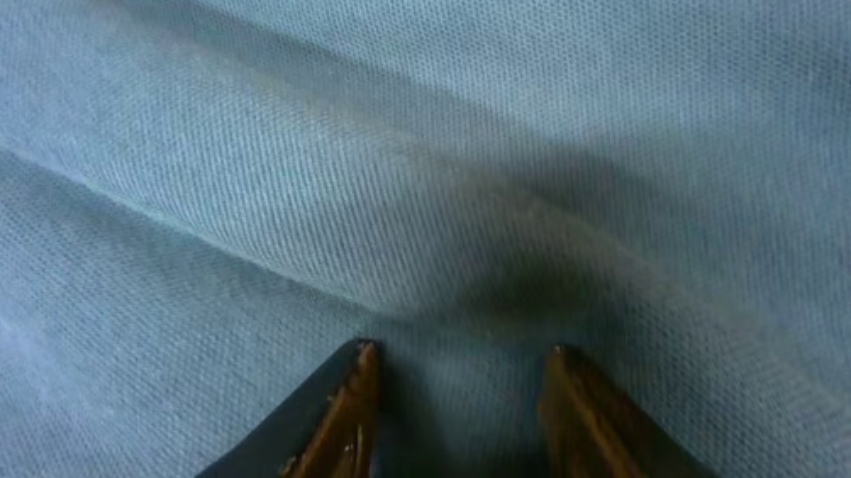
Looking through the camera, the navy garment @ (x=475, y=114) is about 107 mm away.
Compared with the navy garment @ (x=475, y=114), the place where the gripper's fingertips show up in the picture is lower.
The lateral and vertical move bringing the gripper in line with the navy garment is 3 mm right and 36 mm up.
